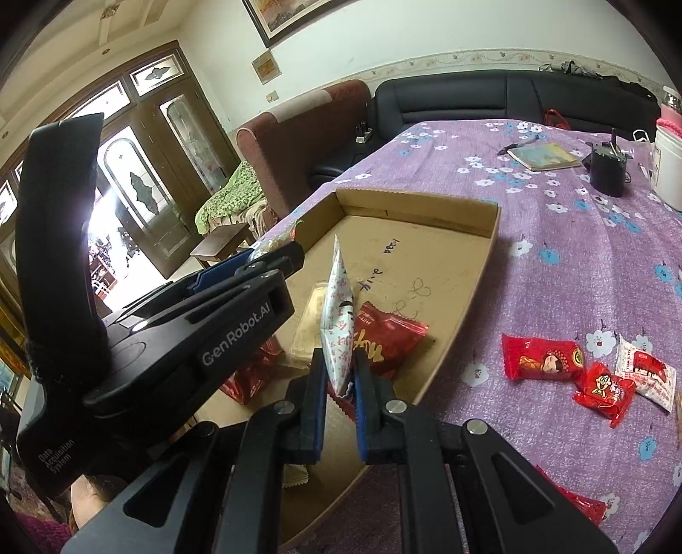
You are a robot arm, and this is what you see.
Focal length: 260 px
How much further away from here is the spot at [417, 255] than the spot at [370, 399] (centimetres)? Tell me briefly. I'd say 15.5 centimetres.
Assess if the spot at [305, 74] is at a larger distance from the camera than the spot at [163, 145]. no
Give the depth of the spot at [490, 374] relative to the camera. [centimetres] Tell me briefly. 13.9 centimetres.
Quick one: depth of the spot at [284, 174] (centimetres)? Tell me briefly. 124.4 centimetres from the camera.
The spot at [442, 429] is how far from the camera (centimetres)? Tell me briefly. About 6.5 centimetres from the camera.
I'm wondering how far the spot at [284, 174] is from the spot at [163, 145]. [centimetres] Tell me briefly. Looks like 217.6 centimetres.
